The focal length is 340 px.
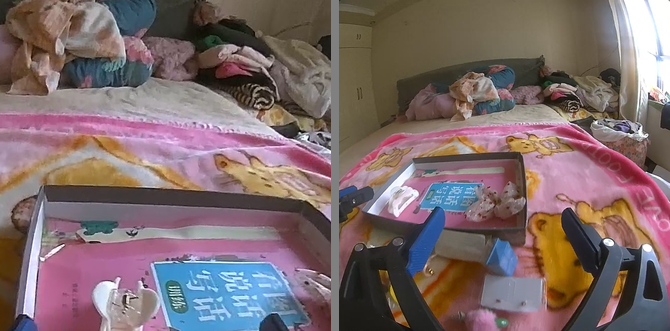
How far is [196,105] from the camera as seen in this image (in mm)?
1108

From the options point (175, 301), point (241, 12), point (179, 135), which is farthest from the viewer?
point (241, 12)

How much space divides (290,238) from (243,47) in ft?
4.83

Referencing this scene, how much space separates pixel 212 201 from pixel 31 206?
0.19 metres

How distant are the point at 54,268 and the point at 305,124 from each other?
67.01 inches

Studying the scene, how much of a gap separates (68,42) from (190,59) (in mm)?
821

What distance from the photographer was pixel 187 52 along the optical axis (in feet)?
5.65

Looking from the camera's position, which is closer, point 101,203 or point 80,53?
point 101,203

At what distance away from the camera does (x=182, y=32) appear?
6.401ft

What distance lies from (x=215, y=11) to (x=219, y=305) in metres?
1.97

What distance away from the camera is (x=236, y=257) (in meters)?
0.32

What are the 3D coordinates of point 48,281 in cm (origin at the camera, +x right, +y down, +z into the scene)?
(-9.0, 8.8, 24.2)

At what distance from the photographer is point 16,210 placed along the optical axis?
1.082 feet

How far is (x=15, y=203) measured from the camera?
0.34 meters

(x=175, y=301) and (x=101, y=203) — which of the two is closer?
(x=175, y=301)

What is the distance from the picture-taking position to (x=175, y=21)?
192.9 centimetres

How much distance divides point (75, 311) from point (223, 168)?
15.26 inches

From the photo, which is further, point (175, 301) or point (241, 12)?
point (241, 12)

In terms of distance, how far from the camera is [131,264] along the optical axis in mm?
279

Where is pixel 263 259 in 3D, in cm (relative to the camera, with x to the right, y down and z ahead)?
(9.9, 9.0, 32.2)

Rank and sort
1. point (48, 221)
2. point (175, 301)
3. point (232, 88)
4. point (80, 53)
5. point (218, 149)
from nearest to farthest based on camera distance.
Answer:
1. point (175, 301)
2. point (48, 221)
3. point (218, 149)
4. point (80, 53)
5. point (232, 88)

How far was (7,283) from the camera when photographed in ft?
0.75

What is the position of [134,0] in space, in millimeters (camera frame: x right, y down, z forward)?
(-116, -689, 1301)
